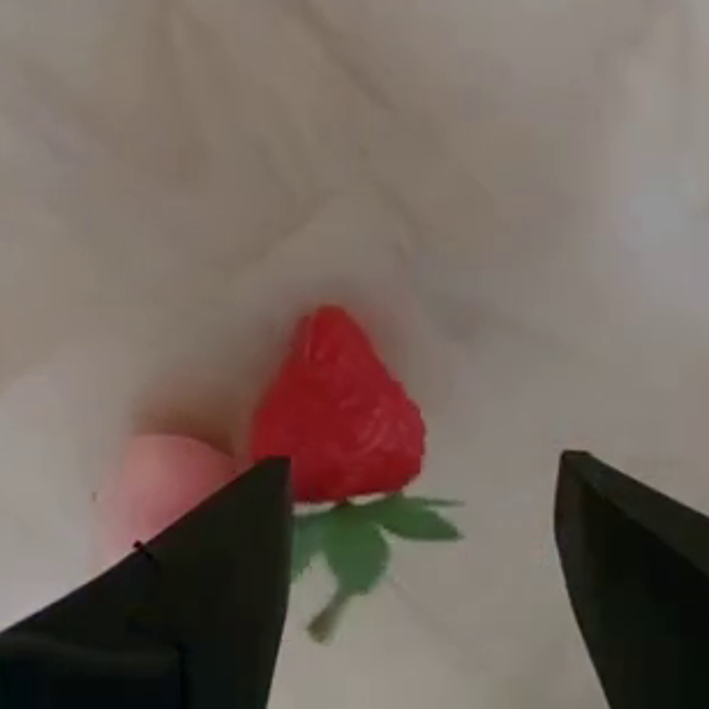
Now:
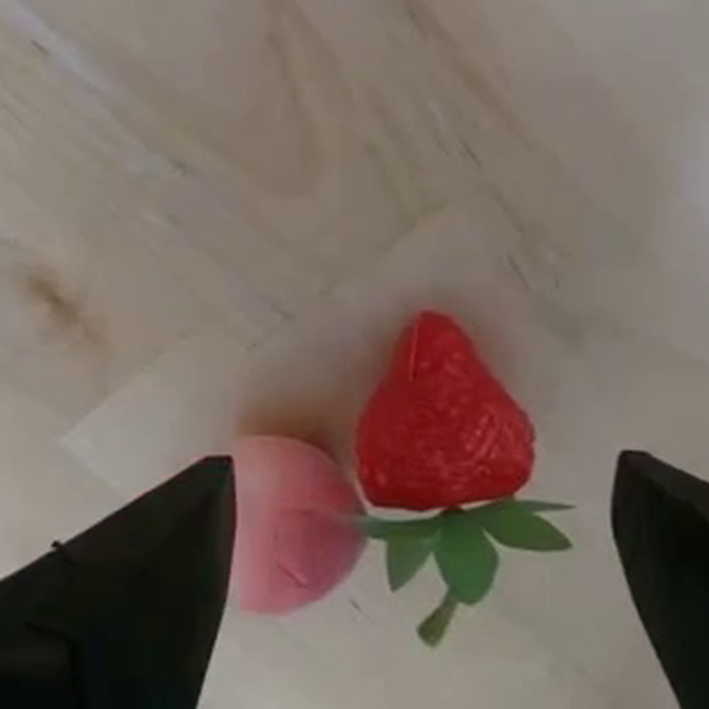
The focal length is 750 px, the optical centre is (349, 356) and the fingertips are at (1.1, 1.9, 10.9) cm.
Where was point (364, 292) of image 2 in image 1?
[253, 283]
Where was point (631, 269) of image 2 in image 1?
[519, 262]
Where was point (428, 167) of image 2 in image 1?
[314, 159]
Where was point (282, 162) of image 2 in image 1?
[167, 153]
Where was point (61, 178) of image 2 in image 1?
out of view
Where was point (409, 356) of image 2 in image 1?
[305, 350]
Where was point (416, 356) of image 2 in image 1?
[312, 350]
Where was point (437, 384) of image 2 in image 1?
[332, 378]
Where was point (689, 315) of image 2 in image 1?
[573, 306]
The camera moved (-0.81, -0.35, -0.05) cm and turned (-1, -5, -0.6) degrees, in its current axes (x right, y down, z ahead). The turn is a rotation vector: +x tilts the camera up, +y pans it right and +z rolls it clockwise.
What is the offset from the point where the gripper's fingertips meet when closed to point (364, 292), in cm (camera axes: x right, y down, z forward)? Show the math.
Same point in image 1: (253, 283)
Lens distortion: small
With the camera's turn undone = (253, 283) rotated by (1, 5, 0.6) degrees = (320, 270)
Parallax in x = 320 - 364 = -44 px
Pixels from centre = 320 - 349 = -29 px
Depth = (focal length * move right - pixels from centre * move ahead) / parallax = (750 * (-0.81) - (-29) * (-0.05)) / (-44) = (-607.5 - 1.45) / (-44) = -608.95 / (-44) = 13.8 cm
Right of the camera = (x - centre x) * depth / focal length = (364 - 349) * 13.8 / 750 = 0.3 cm
Down from the camera = (y - centre y) * depth / focal length = (292 - 356) * 13.8 / 750 = -1.2 cm
Offset = (right, down, depth) - fingertips = (0.3, -1.2, 13.8) - (1.1, 1.9, 10.9) = (-0.8, -3.1, 2.9) cm
Between the fingers? no
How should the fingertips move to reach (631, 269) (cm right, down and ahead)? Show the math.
Same point in image 1: (519, 262)
Lens distortion: small
With the camera's turn undone = (519, 262) rotated by (1, 5, 0.6) degrees = (591, 248)
Parallax in x = 591 - 631 = -40 px
Pixels from centre = 591 - 349 = 242 px
Depth = (focal length * move right - pixels from centre * move ahead) / parallax = (750 * (-0.81) - 242 * (-0.05)) / (-40) = (-607.5 - (-12.1)) / (-40) = -595.4 / (-40) = 14.9 cm
Right of the camera = (x - centre x) * depth / focal length = (631 - 349) * 14.9 / 750 = 5.6 cm
Down from the camera = (y - centre y) * depth / focal length = (269 - 356) * 14.9 / 750 = -1.7 cm
Offset = (right, down, depth) - fingertips = (5.6, -1.7, 14.9) - (1.1, 1.9, 10.9) = (4.5, -3.6, 4.0) cm
Between the fingers? no
